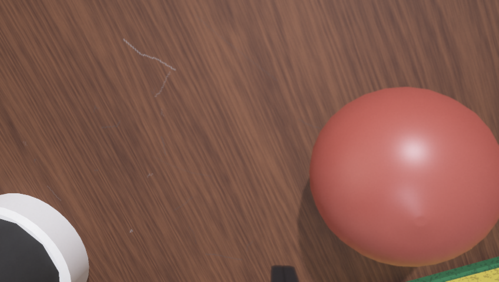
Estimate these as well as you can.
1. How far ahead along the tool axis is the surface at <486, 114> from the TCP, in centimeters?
About 5.6 cm
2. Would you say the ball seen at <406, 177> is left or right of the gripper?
Right
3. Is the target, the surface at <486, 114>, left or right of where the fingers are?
Right
